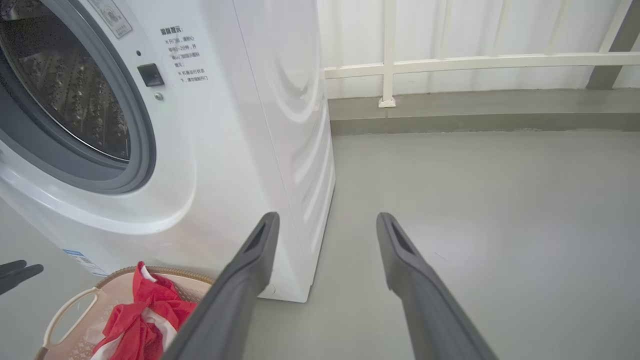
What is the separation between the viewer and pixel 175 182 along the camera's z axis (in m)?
0.373

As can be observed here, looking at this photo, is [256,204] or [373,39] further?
[373,39]

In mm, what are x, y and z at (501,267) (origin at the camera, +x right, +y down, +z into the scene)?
(428, 157, 561)

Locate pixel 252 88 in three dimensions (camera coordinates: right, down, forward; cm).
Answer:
(-7.6, -12.9, 28.3)

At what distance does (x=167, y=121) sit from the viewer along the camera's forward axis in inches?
11.93

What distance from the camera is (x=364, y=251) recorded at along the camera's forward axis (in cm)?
64.8

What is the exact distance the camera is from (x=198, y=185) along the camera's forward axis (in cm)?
33.8

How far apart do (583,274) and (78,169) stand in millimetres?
1055

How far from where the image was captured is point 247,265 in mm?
79

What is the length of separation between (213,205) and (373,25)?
1112mm

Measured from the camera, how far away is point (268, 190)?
1.090 feet

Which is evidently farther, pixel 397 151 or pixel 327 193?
pixel 397 151

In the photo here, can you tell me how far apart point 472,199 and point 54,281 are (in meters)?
1.306

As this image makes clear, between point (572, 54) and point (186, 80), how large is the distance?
1462mm

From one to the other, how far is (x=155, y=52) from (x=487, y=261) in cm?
72.7

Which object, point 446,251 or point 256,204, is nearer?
point 256,204

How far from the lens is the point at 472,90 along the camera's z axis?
1.197 meters

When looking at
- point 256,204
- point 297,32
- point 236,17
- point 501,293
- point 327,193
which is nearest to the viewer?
point 236,17

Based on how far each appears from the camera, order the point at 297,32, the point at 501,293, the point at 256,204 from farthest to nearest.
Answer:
1. the point at 501,293
2. the point at 297,32
3. the point at 256,204

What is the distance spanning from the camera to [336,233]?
2.327 feet

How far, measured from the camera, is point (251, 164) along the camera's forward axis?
11.81 inches

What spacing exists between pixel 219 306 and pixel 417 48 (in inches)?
52.41

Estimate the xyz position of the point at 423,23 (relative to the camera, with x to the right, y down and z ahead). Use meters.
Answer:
(0.452, -0.757, 1.024)
